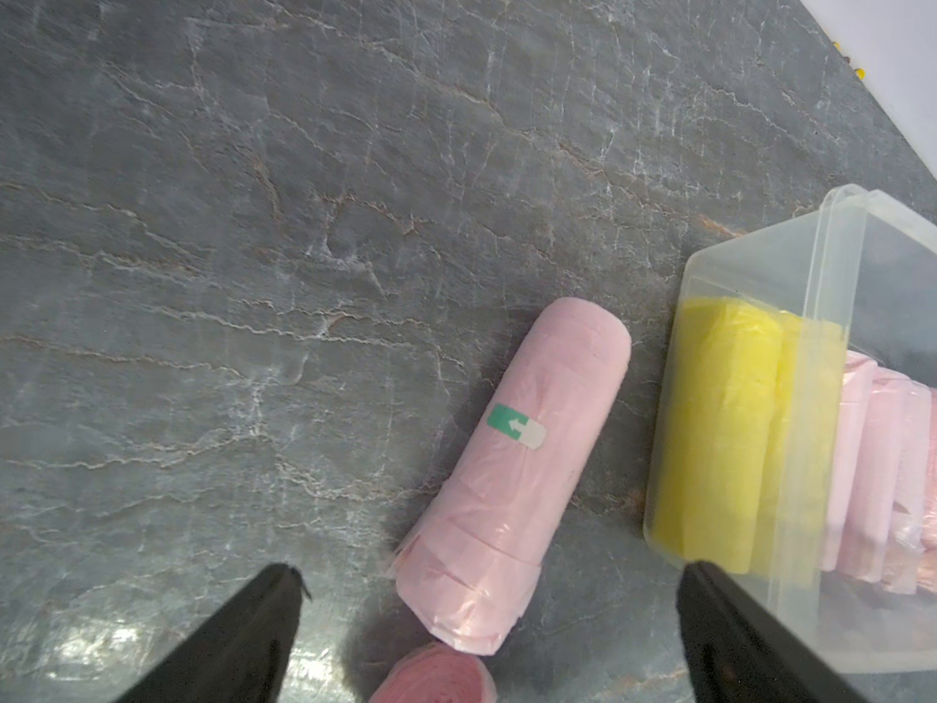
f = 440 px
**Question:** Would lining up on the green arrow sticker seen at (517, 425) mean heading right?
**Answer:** Yes

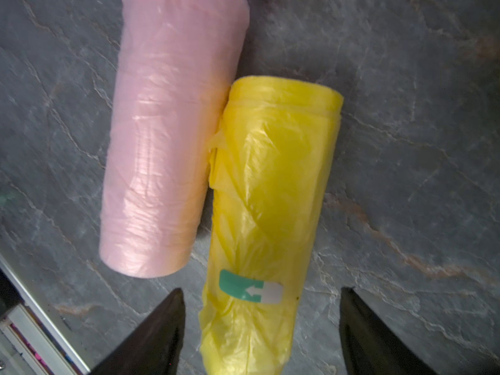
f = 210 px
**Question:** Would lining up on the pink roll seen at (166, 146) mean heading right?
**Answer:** No

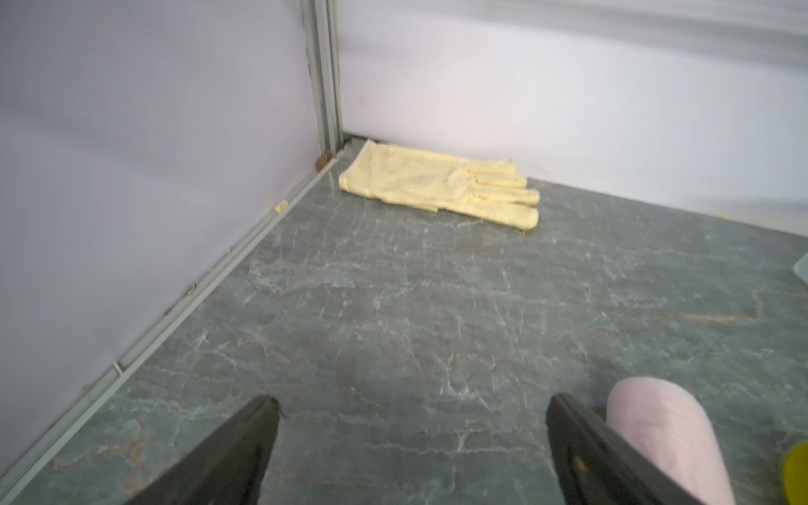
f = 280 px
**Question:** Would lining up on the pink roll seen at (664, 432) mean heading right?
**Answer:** Yes

